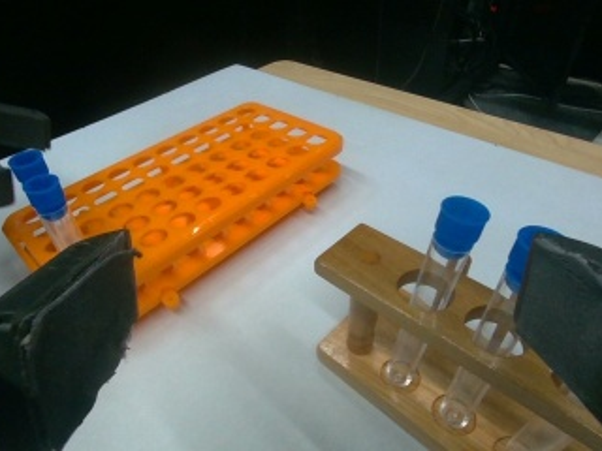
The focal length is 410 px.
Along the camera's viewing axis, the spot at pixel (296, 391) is 0.227 m out.
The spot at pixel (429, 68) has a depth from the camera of 1.551 m.
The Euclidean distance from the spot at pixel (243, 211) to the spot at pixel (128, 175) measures 0.104 m.
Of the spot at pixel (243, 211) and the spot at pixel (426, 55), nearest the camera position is the spot at pixel (243, 211).
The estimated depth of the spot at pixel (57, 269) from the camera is 0.068 m.
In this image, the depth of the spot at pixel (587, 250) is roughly 0.077 m.
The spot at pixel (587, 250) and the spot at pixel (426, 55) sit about 1.616 m from each other.
